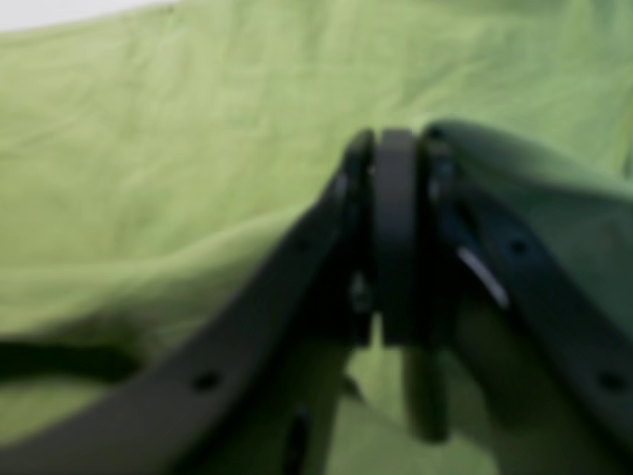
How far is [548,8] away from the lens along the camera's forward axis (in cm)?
21.2

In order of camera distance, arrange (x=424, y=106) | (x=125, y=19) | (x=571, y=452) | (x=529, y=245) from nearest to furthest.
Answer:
(x=571, y=452) → (x=529, y=245) → (x=424, y=106) → (x=125, y=19)

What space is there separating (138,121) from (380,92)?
0.133m

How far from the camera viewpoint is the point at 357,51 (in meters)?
0.244

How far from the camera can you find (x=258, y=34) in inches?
10.54

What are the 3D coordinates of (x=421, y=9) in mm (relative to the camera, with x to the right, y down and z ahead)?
(50, -108, 232)

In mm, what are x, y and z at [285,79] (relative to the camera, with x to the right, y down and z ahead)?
(-14, -79, 259)

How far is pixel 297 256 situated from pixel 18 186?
27.4cm

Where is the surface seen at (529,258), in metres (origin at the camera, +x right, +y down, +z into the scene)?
(0.033, 0.003, 0.076)

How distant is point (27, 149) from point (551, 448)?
1.059ft

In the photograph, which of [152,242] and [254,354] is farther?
[152,242]

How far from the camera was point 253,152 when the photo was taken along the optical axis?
256mm

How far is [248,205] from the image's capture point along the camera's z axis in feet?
0.811

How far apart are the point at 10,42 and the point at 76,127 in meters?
0.099

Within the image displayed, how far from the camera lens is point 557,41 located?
0.209 metres

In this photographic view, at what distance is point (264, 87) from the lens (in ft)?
0.864

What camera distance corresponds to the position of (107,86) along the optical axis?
0.306 m

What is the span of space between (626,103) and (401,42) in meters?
0.105

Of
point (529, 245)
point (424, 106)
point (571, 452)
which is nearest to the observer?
point (571, 452)

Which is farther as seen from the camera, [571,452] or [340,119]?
[340,119]

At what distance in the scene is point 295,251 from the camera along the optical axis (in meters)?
0.086

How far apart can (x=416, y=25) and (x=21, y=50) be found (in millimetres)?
252

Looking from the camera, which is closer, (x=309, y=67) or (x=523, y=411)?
(x=523, y=411)
